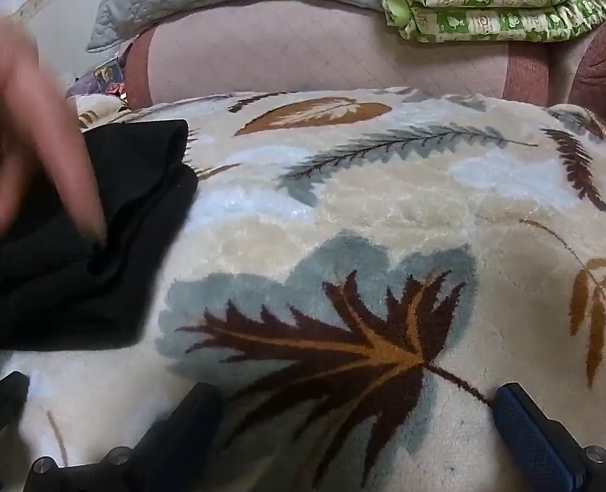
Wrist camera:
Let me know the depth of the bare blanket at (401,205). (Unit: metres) ~0.180 m
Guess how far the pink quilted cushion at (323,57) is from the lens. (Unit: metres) ~0.449 m
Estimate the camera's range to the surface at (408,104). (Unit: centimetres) ~34.1 cm
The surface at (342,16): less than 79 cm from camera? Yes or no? yes
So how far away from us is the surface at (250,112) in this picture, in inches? ~13.7 in
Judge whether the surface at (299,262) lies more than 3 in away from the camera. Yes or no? yes
